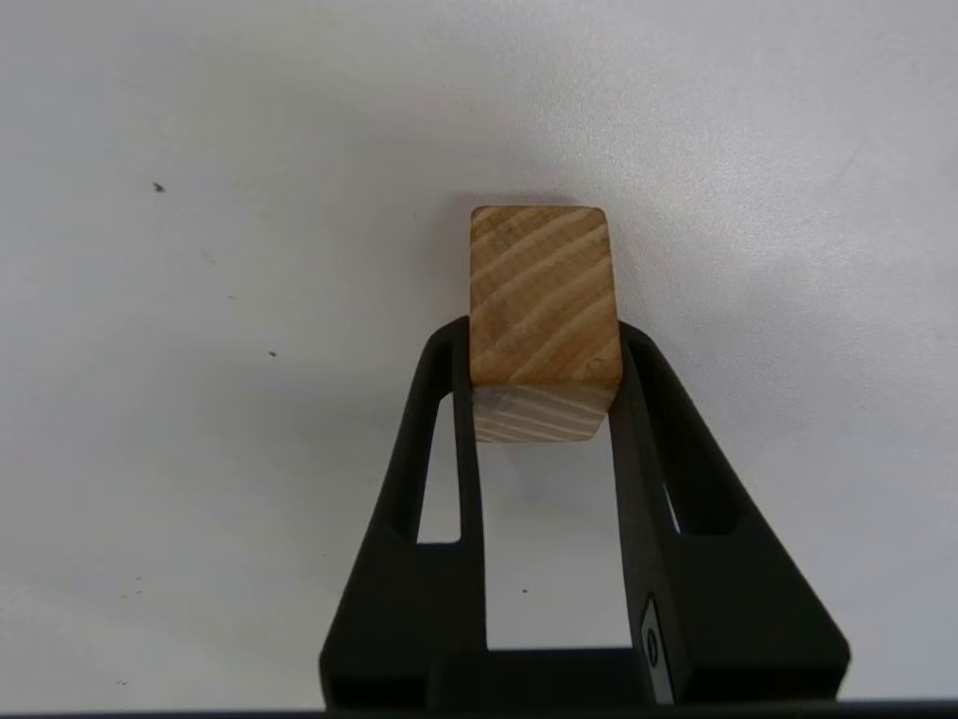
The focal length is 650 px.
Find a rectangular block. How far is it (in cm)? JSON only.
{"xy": [547, 370], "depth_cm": 10.1}
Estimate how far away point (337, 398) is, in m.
0.14
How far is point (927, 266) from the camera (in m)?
0.14
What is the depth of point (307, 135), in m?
0.12
